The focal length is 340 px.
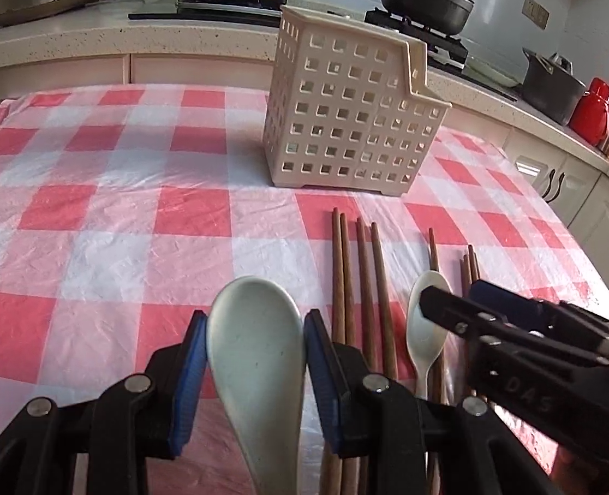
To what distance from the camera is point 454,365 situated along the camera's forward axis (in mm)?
201

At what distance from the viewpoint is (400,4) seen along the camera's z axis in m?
0.604

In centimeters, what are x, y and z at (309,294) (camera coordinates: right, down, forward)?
(0.4, 3.0, 21.6)

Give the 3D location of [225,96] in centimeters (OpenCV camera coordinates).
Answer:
(-10.4, -20.6, 41.7)

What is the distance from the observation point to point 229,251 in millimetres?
225

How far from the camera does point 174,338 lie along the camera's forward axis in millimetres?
170

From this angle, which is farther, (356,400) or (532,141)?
(532,141)

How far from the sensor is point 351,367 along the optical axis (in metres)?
0.091

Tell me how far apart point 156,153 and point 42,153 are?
0.409 feet

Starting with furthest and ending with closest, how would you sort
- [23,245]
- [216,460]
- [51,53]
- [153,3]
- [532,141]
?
[532,141]
[153,3]
[51,53]
[23,245]
[216,460]

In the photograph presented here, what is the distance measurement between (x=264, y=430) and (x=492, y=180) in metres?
0.484

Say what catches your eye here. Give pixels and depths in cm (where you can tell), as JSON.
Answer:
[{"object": "red flask", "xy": [592, 111]}, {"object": "kitchen counter", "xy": [40, 42], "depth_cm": 28.7}, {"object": "basket", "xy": [351, 119], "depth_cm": 25.4}, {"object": "white ceramic spoon", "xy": [258, 370], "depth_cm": 11.5}]

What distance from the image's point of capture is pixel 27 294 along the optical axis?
154 mm

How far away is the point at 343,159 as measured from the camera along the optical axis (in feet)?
0.923

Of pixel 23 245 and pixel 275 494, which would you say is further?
pixel 23 245

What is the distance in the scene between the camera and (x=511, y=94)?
2.371ft

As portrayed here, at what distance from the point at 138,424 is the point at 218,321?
2.27 inches

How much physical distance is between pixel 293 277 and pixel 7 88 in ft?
1.717
